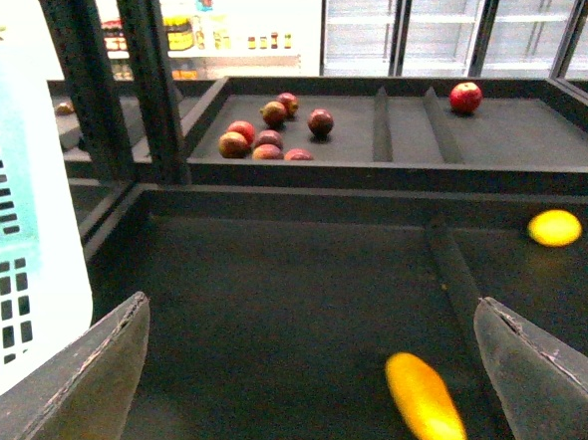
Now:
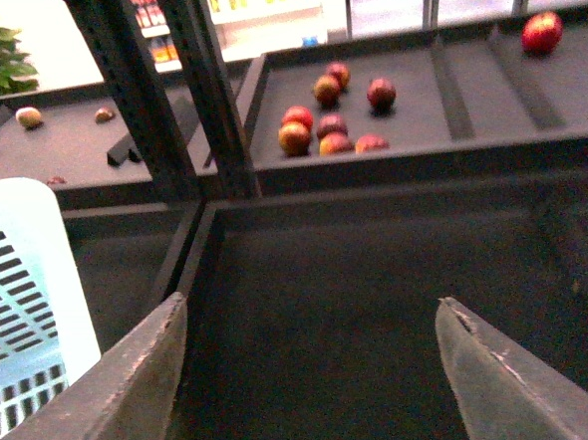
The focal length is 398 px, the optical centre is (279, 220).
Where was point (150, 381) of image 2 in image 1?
on the gripper
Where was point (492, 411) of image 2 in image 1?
on the gripper
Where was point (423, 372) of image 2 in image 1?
on the gripper
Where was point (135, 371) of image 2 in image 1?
on the gripper
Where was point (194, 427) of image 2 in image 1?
on the gripper
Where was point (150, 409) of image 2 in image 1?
on the gripper
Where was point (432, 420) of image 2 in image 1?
on the gripper
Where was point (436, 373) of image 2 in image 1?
on the gripper
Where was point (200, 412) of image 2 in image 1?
on the gripper
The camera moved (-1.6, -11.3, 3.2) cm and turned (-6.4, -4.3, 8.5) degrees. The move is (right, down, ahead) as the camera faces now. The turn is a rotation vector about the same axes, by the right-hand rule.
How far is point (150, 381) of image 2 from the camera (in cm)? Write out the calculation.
Match in image 1: it moves with the camera, so can't triangulate
Estimated depth ≈ 7.5 cm
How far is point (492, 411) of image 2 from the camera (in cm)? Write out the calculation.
Match in image 1: it moves with the camera, so can't triangulate
Estimated depth ≈ 6.4 cm
